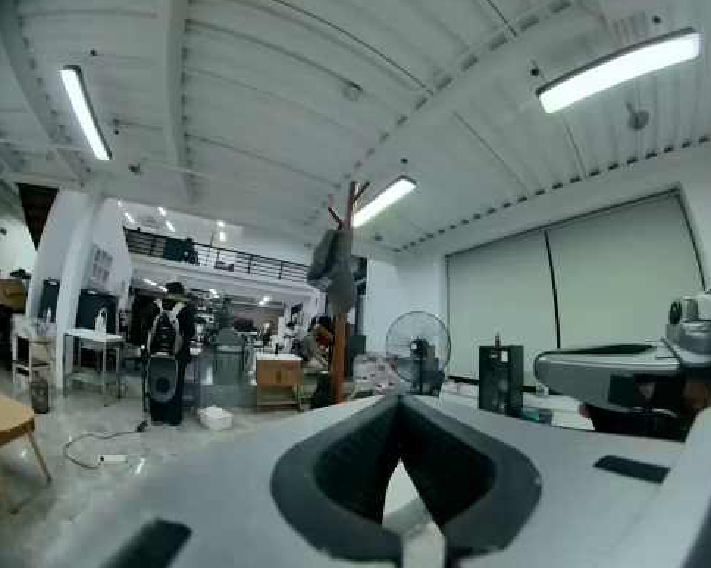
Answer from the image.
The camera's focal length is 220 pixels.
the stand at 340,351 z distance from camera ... 0.7 m
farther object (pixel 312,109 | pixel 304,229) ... Pixel 304,229
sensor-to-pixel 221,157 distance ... 2.2 m
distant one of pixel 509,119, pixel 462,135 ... Pixel 462,135
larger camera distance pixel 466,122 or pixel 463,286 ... Pixel 463,286
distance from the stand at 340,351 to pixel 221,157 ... 2.7 m
